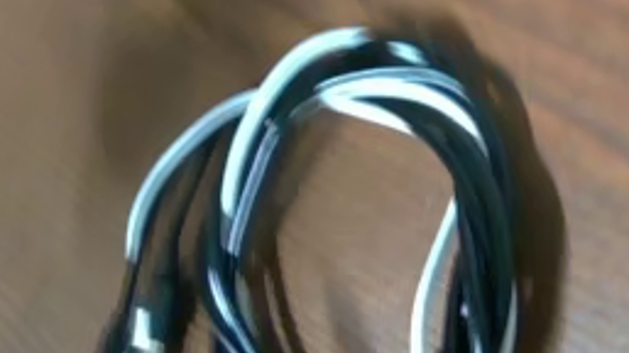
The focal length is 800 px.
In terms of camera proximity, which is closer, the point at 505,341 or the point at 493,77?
the point at 505,341

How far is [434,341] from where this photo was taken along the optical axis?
0.695ft

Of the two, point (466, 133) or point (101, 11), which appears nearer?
point (466, 133)

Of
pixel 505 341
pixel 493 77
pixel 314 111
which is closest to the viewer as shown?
pixel 505 341

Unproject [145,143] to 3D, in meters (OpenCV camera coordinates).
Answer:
(-0.063, -0.012, 0.292)

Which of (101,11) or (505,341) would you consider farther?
(101,11)

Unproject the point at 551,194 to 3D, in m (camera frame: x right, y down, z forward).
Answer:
(0.059, 0.005, 0.204)

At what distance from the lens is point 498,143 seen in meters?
0.21

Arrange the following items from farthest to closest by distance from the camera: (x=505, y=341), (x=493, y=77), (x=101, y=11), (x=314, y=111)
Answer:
(x=101, y=11) → (x=314, y=111) → (x=493, y=77) → (x=505, y=341)

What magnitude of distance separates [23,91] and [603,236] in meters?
0.25

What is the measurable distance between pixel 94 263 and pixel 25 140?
0.07m

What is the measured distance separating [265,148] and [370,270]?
0.154 ft

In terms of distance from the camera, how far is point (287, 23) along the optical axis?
0.865 feet

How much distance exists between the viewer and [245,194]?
0.24 meters

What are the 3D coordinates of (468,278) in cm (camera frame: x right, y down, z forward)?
(3.7, 2.5, 19.6)

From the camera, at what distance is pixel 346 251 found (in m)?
0.23

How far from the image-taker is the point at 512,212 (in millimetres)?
201

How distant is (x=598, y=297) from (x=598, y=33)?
0.07 metres

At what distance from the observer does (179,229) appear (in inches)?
10.61

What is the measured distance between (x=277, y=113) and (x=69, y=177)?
0.398ft

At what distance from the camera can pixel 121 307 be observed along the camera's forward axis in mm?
273

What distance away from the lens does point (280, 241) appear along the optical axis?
0.25m

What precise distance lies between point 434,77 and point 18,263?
7.89 inches
